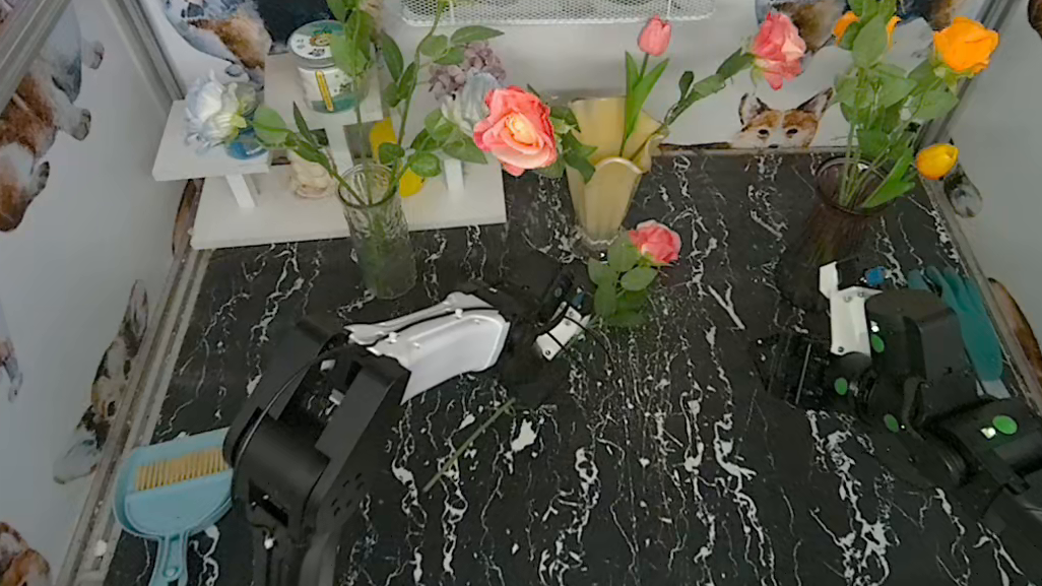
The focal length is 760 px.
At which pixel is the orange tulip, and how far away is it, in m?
(934, 163), 0.807 m
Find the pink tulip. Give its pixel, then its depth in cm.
(653, 37), 90.5 cm
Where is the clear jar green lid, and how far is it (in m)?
(322, 82), 0.933 m
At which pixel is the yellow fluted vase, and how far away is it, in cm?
(604, 202), 100.7 cm
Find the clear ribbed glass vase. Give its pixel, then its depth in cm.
(387, 261), 101.1 cm
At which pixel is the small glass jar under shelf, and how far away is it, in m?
(304, 180), 1.174 m
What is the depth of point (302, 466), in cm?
51.5
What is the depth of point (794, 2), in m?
1.082
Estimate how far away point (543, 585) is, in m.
0.827
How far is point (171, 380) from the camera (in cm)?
99.7
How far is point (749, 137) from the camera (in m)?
1.266
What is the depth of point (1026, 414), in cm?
55.7
